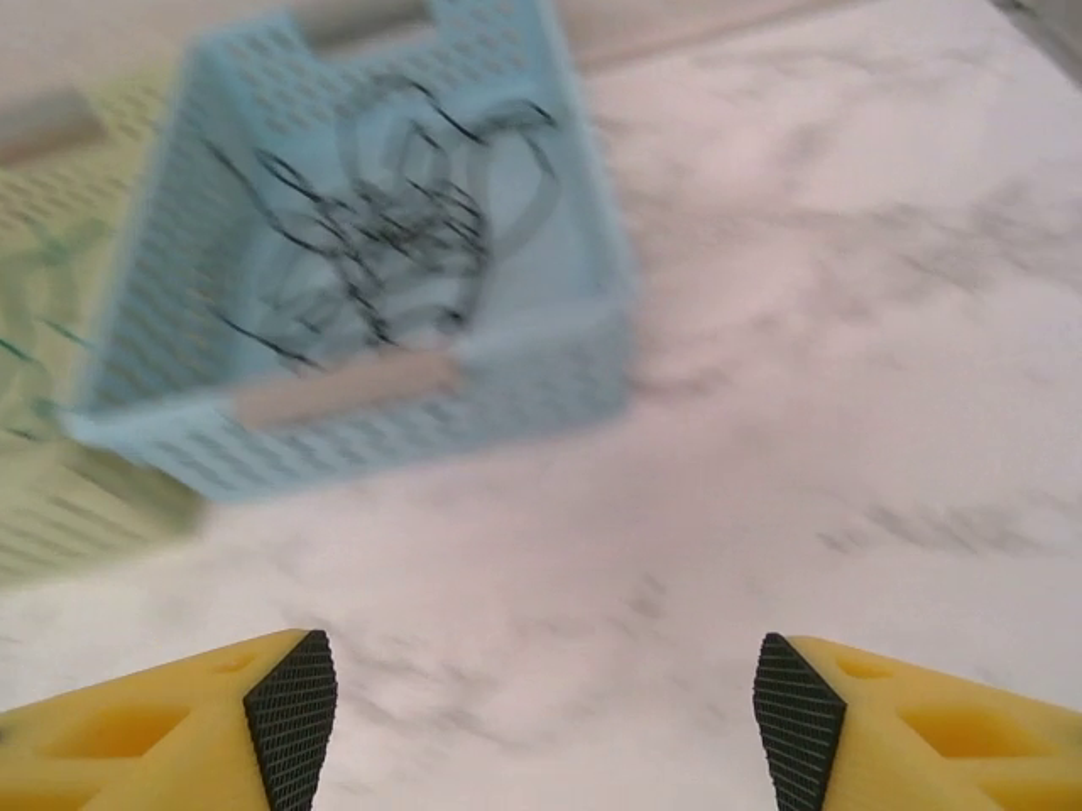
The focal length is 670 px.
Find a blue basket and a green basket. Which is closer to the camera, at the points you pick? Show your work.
Blue basket: at (426, 387), depth ≈ 22.3 cm
Green basket: at (76, 506), depth ≈ 25.0 cm
Depths: 22.3 < 25.0
Closer to the camera: blue basket
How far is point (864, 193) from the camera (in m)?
0.330
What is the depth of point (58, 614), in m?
0.295
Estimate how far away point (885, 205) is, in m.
0.324
